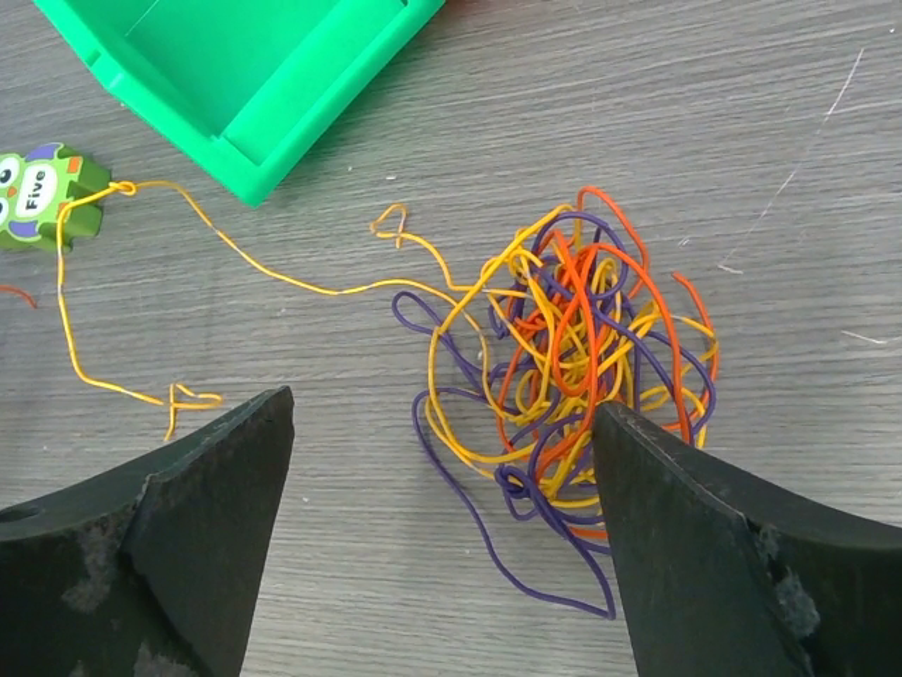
| the green plastic bin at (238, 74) side-to-side offset from the jaws | Left: 10.6 cm. |
| gripper lateral delta to the green owl-shaped toy | Left: 20.7 cm. |
